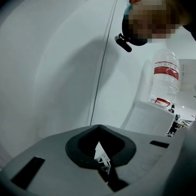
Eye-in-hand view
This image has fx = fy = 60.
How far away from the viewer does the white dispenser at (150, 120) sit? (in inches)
About 10.8 in from the camera.

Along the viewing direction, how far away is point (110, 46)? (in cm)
Roughly 24.8 cm from the viewpoint.

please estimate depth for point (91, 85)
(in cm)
About 27.4 cm from the camera.

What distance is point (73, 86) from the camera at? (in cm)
I'd say 24.7 cm.

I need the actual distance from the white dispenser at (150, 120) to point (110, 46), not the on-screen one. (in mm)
Roughly 501 mm in a straight line.

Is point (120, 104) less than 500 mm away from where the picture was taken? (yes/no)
yes

